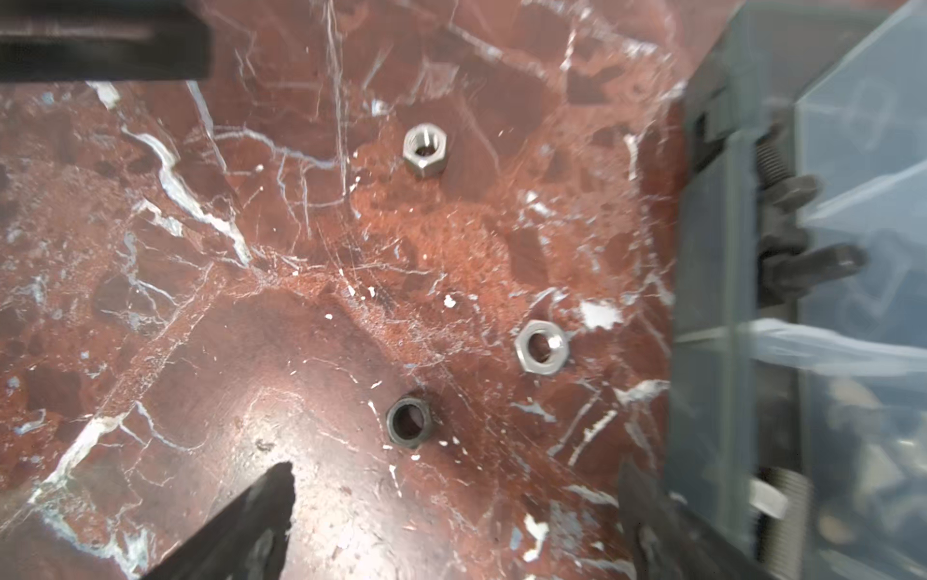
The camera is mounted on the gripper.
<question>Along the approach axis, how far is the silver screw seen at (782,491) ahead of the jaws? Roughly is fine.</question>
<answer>Approx. 0.02 m.</answer>
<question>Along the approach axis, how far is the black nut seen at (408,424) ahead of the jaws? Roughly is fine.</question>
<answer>Approx. 0.05 m.</answer>
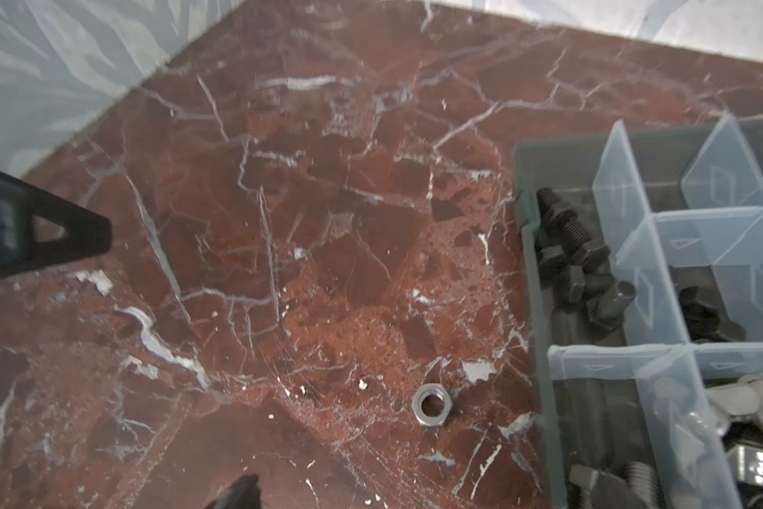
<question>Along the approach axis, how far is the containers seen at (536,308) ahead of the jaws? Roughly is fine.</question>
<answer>Approx. 0.10 m.</answer>
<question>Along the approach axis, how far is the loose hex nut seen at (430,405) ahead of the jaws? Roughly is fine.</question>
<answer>Approx. 0.10 m.</answer>
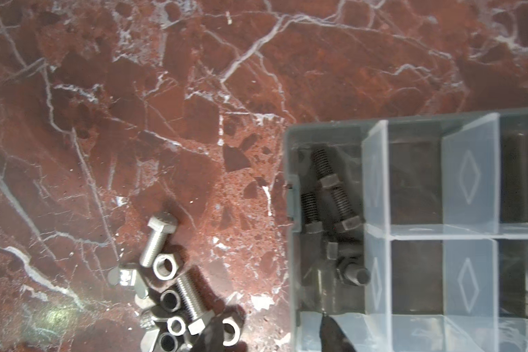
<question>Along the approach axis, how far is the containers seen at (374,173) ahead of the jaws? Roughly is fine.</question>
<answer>Approx. 0.10 m.</answer>
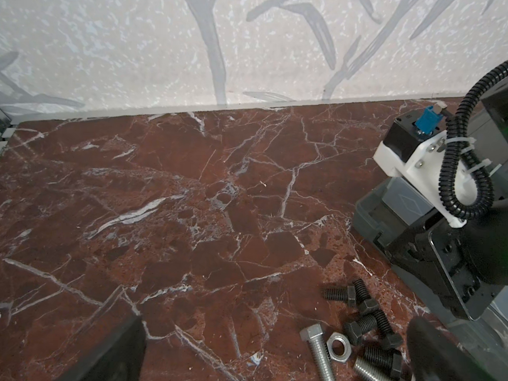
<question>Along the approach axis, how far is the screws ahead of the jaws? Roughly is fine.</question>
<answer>Approx. 0.10 m.</answer>
